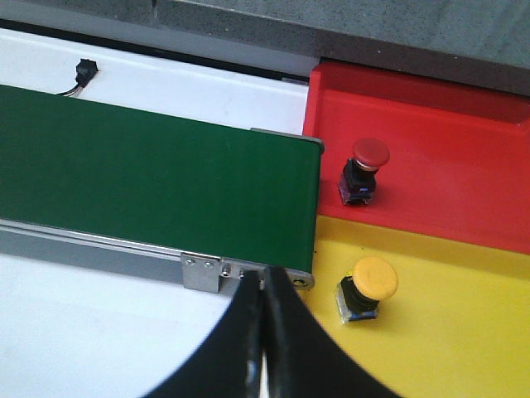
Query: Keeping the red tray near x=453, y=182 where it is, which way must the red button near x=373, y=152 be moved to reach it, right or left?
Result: right
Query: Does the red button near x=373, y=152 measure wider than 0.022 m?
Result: yes
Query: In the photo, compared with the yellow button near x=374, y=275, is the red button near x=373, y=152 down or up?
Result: up
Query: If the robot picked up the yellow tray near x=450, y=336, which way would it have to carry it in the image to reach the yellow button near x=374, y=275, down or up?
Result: up
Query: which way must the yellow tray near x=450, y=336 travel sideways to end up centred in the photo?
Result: left
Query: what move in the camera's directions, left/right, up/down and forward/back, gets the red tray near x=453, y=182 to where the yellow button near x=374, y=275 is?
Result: 0.140 m to the left, 0.080 m down, 0.164 m back
